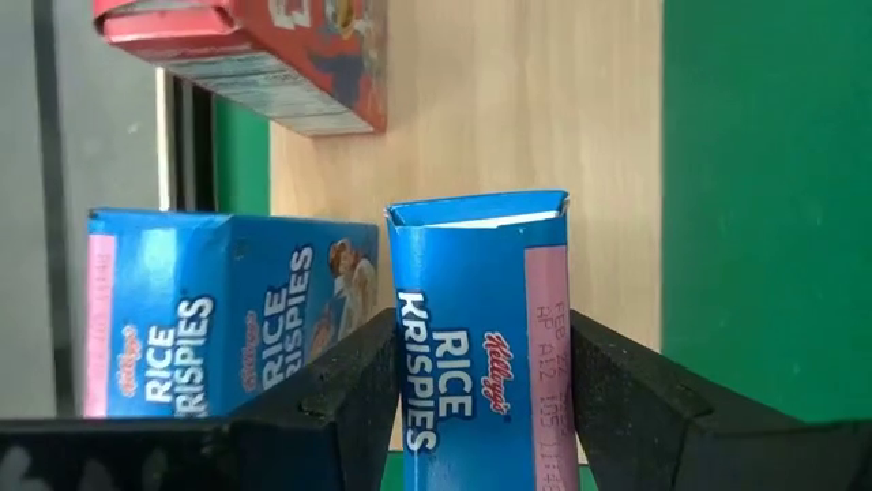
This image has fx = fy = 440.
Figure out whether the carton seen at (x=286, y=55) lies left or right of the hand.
left

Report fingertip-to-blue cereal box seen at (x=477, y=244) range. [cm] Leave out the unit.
3.1

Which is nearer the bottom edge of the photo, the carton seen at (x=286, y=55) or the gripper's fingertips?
the gripper's fingertips

